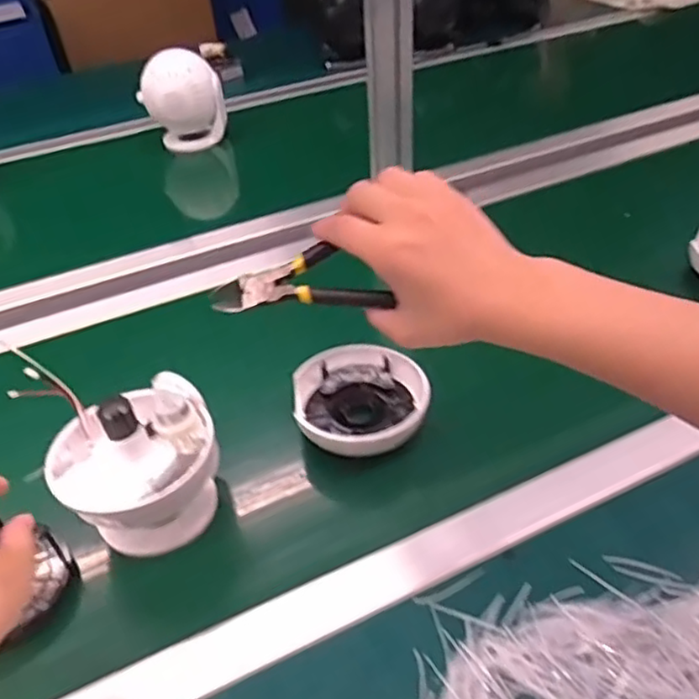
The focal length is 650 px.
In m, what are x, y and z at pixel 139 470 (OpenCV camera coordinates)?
(-0.148, 0.086, 0.451)

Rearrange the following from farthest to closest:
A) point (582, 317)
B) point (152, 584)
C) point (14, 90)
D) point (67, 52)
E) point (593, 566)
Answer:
point (67, 52) → point (14, 90) → point (152, 584) → point (593, 566) → point (582, 317)

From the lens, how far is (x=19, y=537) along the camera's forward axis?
0.341 metres

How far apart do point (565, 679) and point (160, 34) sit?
2520 mm

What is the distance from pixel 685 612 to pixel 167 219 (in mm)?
980

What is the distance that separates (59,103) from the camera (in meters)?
2.091

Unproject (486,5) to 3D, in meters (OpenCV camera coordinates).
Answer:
(0.299, -0.746, 1.466)

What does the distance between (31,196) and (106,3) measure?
160.6 cm

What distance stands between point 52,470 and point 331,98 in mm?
609

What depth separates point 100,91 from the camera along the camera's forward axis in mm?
2099

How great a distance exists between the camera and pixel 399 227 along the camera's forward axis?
33.2 cm

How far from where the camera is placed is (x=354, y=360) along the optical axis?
0.594m

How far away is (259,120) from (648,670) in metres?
0.896

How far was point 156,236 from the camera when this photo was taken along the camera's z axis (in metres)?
1.144

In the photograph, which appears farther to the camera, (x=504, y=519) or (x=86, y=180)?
(x=86, y=180)

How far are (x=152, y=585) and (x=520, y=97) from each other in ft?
4.877

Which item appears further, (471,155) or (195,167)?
(471,155)

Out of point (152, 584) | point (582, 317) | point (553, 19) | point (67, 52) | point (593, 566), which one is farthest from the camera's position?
point (67, 52)

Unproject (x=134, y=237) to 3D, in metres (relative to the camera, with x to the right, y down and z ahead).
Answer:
(-0.372, -0.191, 1.140)

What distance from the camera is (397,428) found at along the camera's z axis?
533mm

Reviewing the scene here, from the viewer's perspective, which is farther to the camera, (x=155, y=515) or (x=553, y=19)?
(x=553, y=19)

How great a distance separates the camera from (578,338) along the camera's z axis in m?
0.302

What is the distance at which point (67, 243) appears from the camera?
44.44 inches
